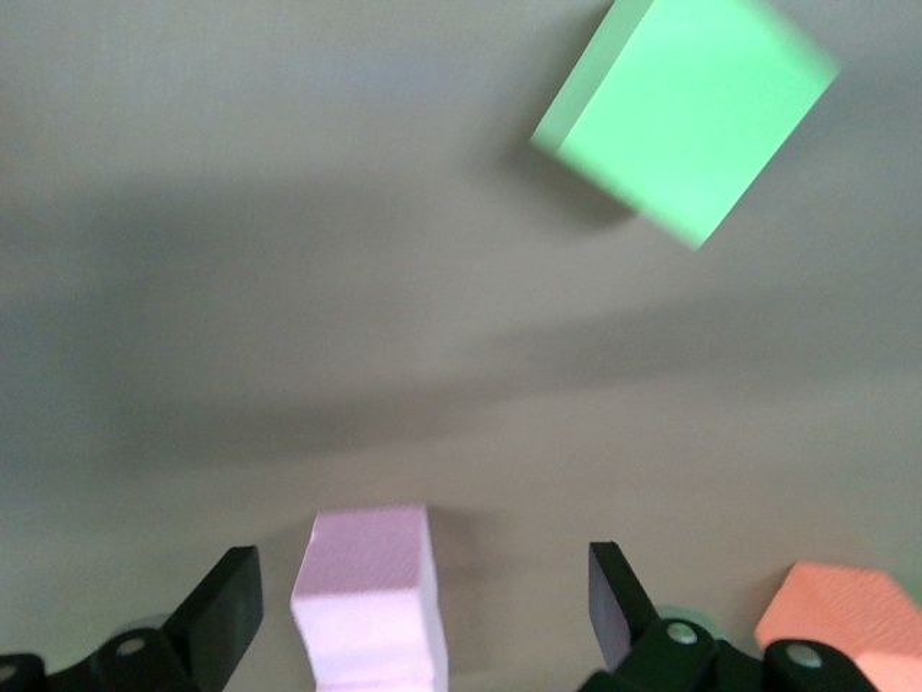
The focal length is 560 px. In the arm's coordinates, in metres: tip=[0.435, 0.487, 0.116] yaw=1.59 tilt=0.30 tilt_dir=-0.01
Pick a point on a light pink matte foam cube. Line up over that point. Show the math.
Light pink matte foam cube: pixel (368, 591)
Spot straight below the gripper: (441, 371)
Offset right in the image ≈ -0.035 m
Offset up in the image ≈ -0.084 m
Image right, in the arm's axes = (cos(yaw), sin(yaw)) = (cos(1.59), sin(1.59)) = (-0.019, 1.000)
Image up, in the arm's axes = (-sin(yaw), cos(yaw)) = (-1.000, -0.019)
Move = offset right × image right + offset up × image up = -0.035 × (-0.019, 1.000) + (-0.084) × (-1.000, -0.019) = (0.085, -0.033) m
New position = tip + move = (0.435, 0.487) + (0.085, -0.033) = (0.520, 0.454) m
Distance to move = √(0.085² + (-0.033)²) = 0.091 m
Already lined up (within 0.02 m)? 0.091 ≥ 0.02, so no
